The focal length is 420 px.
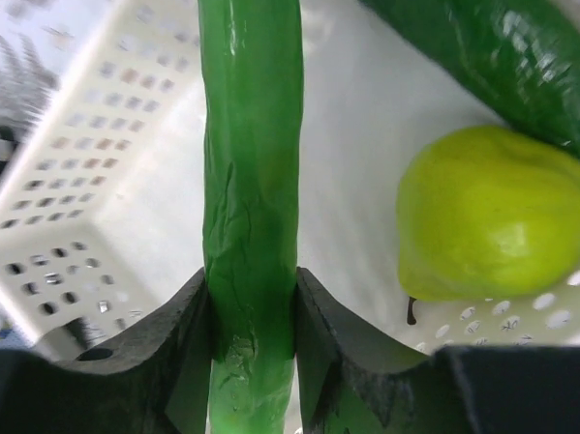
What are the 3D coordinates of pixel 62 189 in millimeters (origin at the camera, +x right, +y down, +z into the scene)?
(-134, -16, 236)

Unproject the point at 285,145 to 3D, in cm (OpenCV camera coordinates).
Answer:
(-0.2, -1.9, 11.0)

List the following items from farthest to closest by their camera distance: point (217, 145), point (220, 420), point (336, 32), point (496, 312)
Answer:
1. point (336, 32)
2. point (496, 312)
3. point (220, 420)
4. point (217, 145)

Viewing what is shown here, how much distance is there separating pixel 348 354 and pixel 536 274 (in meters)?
0.111

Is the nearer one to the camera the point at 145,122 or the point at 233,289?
the point at 233,289

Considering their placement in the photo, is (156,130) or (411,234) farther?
(156,130)

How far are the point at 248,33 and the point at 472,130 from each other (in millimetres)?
115

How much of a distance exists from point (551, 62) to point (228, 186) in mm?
134

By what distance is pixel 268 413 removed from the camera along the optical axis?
13.6 cm

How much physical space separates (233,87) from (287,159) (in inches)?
0.90

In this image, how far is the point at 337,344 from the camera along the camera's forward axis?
8.0cm

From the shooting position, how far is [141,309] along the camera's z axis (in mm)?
266

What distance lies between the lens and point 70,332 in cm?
21.4

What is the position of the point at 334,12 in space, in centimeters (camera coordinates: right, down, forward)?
(2.2, -10.5, 21.8)

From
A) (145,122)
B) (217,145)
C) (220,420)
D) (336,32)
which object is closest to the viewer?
(217,145)

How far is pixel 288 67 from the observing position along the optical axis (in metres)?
0.104

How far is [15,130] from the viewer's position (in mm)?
286

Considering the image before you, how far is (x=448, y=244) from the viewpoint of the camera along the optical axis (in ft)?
0.534

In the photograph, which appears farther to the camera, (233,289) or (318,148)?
(318,148)

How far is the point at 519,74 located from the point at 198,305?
0.150 meters

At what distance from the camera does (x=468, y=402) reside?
0.111ft

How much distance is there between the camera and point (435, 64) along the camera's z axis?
19.4 centimetres
